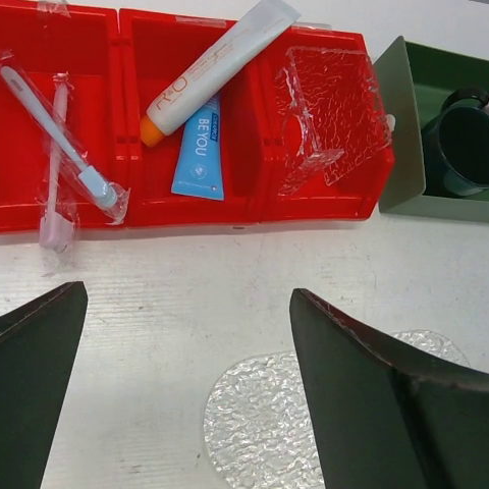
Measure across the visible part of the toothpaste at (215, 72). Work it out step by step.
Actual size ~ 3.2 cm
Endpoints: (201, 56), (225, 82)
Apparent size = sqrt((225 - 201)**2 + (82 - 56)**2) = 35 px
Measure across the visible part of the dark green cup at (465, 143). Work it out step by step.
Actual size ~ 9.0 cm
Endpoints: (463, 107), (470, 195)
Apparent size = sqrt((470 - 463)**2 + (195 - 107)**2) = 88 px
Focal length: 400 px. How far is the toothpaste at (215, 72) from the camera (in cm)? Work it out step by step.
Distance from the camera = focal length * actual size / apparent size = 400 * 3.2 / 35 = 36.6 cm
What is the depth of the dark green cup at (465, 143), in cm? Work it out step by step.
Distance from the camera = focal length * actual size / apparent size = 400 * 9.0 / 88 = 40.9 cm
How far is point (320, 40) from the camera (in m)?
0.381
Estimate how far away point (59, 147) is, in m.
0.332
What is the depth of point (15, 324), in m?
0.100
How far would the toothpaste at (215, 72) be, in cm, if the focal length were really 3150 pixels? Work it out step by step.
Distance from the camera = focal length * actual size / apparent size = 3150 * 3.2 / 35 = 288.0 cm
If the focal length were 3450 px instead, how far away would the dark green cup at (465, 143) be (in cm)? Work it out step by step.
Distance from the camera = focal length * actual size / apparent size = 3450 * 9.0 / 88 = 352.8 cm
